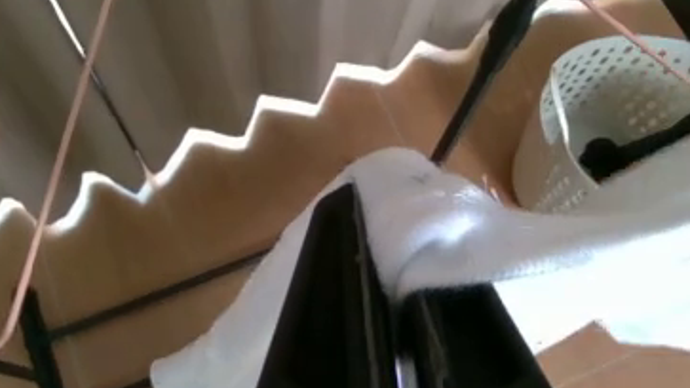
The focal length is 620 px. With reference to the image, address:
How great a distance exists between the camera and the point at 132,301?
4.152ft

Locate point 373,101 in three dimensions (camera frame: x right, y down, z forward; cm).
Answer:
(6.7, -22.0, 150.1)

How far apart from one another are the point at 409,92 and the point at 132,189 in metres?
0.683

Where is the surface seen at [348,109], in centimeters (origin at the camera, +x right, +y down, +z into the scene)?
(0.8, -20.0, 148.7)

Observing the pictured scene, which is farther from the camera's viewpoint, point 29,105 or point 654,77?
point 654,77

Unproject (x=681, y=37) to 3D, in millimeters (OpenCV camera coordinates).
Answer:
(869, -404, 1643)

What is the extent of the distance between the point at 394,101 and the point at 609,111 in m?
0.497

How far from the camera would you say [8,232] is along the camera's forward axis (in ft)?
4.285

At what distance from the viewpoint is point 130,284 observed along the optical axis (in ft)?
4.226

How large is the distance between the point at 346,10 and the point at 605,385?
0.942 m

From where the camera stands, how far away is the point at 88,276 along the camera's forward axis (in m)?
1.287

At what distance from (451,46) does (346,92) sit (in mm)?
267

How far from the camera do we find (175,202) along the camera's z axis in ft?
4.476

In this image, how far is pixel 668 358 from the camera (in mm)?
1330

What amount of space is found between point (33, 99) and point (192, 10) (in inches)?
12.02

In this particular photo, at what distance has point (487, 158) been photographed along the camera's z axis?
147.4cm

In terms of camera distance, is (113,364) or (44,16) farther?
(113,364)

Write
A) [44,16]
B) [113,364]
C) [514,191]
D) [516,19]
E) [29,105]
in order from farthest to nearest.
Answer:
[514,191]
[113,364]
[29,105]
[44,16]
[516,19]

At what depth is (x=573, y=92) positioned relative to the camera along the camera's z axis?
1407 mm

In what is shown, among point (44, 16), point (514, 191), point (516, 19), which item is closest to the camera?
point (516, 19)

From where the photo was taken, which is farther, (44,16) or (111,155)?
(111,155)

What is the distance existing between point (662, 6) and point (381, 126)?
0.840 m

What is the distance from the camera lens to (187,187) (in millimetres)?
1380
